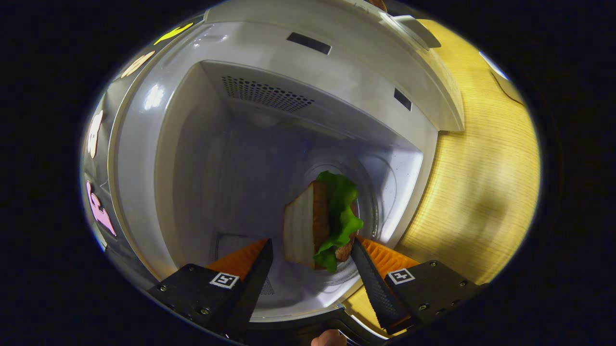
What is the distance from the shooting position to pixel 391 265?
8.1 cm

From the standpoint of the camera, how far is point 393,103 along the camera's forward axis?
0.08 meters

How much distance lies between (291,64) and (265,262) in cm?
15.7

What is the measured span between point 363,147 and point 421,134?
0.239 ft

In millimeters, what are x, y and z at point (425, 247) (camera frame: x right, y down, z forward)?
(135, 93, 121)

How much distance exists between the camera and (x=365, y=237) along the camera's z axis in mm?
154

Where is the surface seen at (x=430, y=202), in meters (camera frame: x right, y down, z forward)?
(0.139, 0.034, 0.133)

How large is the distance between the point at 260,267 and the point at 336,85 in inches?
5.64

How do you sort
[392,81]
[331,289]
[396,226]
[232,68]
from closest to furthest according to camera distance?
[232,68]
[392,81]
[396,226]
[331,289]

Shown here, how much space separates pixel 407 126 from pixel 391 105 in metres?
0.02

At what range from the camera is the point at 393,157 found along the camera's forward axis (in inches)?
5.31

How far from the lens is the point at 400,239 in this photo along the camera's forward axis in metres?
0.16

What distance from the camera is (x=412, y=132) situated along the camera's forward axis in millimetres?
92

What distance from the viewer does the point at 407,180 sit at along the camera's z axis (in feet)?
0.41

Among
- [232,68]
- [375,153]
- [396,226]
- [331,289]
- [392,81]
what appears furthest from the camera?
[331,289]

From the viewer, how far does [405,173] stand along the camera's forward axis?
12.6 centimetres

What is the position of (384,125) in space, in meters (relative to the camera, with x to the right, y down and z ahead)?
(0.046, -0.035, 0.081)

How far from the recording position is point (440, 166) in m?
0.13

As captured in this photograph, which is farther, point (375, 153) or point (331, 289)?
point (331, 289)

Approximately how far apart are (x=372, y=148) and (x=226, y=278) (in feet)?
0.59

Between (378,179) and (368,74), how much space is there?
4.71 inches

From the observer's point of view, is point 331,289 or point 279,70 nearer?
point 279,70

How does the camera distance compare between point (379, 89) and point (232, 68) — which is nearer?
point (232, 68)
